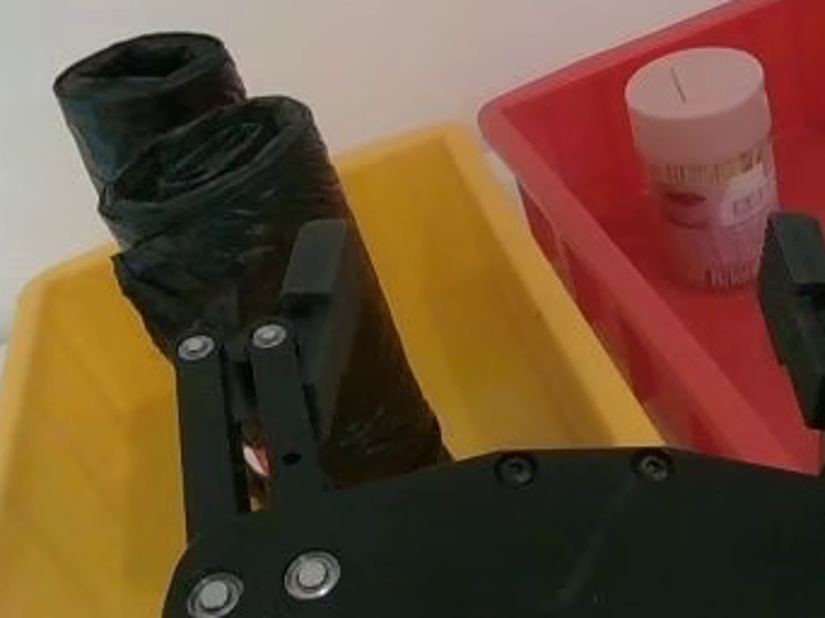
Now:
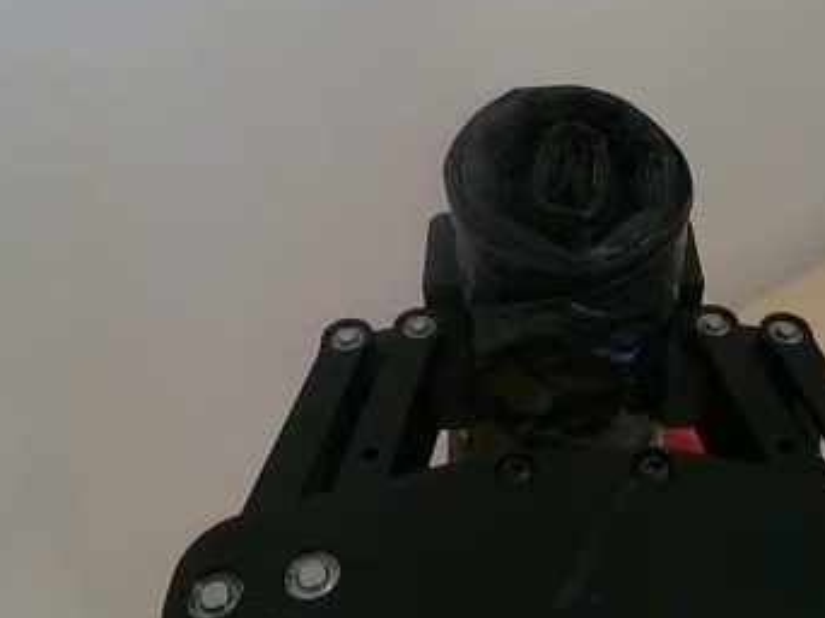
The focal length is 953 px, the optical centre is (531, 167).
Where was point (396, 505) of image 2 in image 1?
on the gripper
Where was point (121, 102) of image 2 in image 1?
out of view
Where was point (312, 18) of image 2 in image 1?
out of view
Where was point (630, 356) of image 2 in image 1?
moved
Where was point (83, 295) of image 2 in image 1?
out of view
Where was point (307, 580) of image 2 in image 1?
on the gripper
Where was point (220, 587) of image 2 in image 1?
on the gripper
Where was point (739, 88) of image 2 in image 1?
out of view
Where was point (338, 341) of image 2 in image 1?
on the gripper
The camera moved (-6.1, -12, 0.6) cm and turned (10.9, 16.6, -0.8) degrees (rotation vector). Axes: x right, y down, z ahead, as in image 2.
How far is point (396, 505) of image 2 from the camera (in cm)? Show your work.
In image 1: it moves with the camera, so can't triangulate
Estimated depth ≈ 11.3 cm
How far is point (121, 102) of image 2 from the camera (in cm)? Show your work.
In image 1: out of view, so can't triangulate
Estimated depth ≈ 35.0 cm
